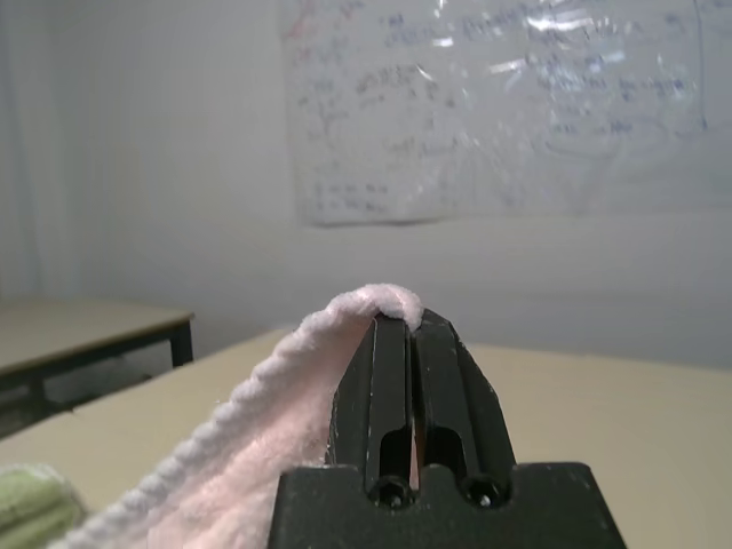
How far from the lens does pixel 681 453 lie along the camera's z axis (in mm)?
545

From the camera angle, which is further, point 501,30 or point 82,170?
point 82,170

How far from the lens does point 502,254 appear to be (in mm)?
1195

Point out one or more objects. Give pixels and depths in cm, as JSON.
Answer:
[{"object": "whiteboard", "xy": [503, 103], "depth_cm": 113.0}]

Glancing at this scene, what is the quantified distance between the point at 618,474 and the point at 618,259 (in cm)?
69.5

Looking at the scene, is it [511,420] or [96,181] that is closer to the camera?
[511,420]

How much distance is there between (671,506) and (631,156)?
2.676 feet

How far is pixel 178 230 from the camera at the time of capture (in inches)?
68.70

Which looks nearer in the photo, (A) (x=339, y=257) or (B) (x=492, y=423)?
(B) (x=492, y=423)

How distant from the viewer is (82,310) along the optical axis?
4.941 feet

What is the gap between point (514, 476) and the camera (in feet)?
0.212

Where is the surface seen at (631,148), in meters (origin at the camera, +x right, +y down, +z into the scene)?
(0.625, -0.286, 1.012)

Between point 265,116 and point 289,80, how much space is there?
14.1 cm

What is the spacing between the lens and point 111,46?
173.3 centimetres

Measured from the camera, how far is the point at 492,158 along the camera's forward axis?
1.166 meters

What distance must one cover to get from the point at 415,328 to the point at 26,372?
1.214 m

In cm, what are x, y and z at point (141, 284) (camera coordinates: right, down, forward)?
(-92.4, 4.7, 190.9)

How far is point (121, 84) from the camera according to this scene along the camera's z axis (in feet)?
5.716
